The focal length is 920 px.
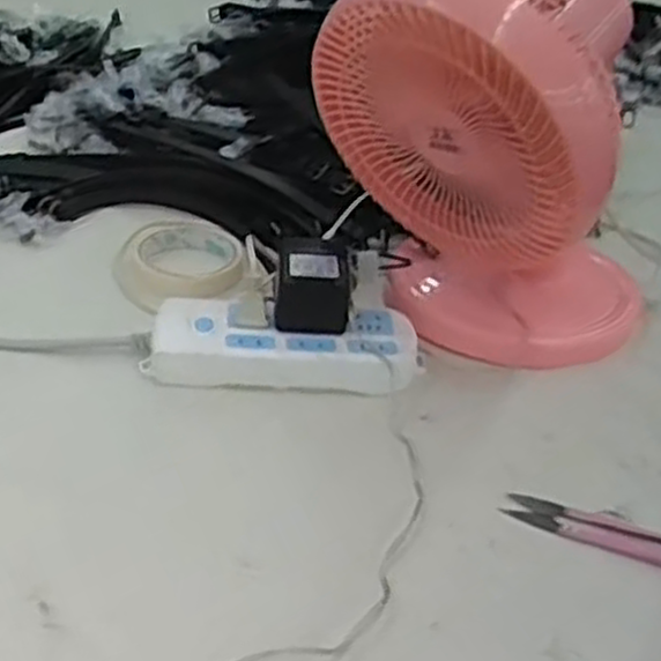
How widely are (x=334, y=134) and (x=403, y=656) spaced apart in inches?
15.23

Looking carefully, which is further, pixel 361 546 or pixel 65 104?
pixel 65 104

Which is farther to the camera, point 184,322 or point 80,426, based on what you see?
point 184,322

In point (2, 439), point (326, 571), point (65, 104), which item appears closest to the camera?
point (326, 571)

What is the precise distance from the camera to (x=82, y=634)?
44.8cm

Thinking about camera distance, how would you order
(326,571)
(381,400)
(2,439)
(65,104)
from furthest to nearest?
(65,104), (381,400), (2,439), (326,571)

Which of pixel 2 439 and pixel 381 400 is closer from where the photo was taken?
pixel 2 439

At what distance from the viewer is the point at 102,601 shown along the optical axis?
0.47 meters

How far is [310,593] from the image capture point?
1.580 ft

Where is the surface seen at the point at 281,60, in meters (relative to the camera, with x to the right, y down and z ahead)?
(-0.050, -0.273, 0.944)

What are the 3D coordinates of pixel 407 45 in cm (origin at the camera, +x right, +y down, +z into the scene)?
(4.6, -17.3, 57.2)

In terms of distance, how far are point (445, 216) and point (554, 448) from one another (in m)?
0.19

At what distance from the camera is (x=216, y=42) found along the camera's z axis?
0.97 m

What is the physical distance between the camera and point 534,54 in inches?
22.83

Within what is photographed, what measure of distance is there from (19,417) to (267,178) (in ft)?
1.18

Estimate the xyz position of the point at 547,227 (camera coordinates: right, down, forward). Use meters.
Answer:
(0.138, -0.066, 0.607)

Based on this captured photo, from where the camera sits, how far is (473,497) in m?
0.56

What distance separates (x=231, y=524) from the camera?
1.721 feet

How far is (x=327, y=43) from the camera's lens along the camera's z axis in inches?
24.72

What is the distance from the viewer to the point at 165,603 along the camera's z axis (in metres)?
0.47

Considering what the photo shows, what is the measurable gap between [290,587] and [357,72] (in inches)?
13.49

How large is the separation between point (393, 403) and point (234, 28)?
0.54 metres

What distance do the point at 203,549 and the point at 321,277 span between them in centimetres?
20.9
